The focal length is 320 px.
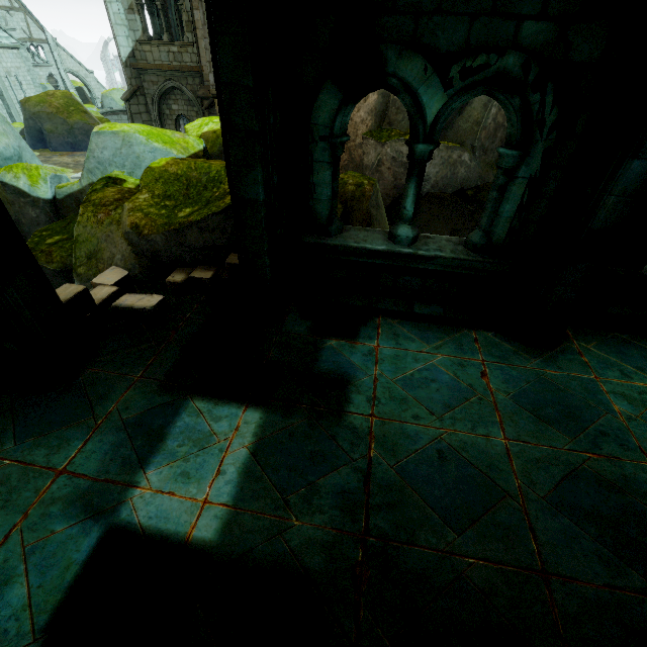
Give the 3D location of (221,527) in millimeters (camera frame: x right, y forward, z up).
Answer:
(-793, 2523, -1589)

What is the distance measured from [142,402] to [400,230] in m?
3.66

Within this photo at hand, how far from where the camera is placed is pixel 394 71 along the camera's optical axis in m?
3.25

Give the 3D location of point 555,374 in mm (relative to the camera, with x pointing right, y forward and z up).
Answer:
(2810, 3918, -618)

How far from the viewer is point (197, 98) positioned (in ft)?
49.8

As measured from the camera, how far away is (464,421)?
3.36m

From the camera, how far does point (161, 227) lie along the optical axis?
16.3 feet

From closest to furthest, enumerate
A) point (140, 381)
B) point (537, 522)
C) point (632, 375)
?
1. point (537, 522)
2. point (140, 381)
3. point (632, 375)

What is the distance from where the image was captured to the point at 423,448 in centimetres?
310

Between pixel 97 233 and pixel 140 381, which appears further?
pixel 97 233

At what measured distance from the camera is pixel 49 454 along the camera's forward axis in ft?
9.60

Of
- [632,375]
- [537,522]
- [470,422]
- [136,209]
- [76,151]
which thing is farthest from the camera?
[76,151]

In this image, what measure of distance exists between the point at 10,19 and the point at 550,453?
55.2 m

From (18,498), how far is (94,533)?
0.77 m

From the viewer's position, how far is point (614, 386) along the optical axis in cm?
380

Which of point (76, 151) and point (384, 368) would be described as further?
point (76, 151)

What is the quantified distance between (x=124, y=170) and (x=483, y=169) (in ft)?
30.8

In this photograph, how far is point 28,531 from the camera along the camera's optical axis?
245 cm

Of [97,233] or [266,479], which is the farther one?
[97,233]

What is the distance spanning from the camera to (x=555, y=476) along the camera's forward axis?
2934 mm

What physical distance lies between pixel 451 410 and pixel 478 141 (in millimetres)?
8734

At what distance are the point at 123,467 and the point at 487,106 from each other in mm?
11057

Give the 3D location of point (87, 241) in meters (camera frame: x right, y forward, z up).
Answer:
(-3.89, 5.34, 1.36)
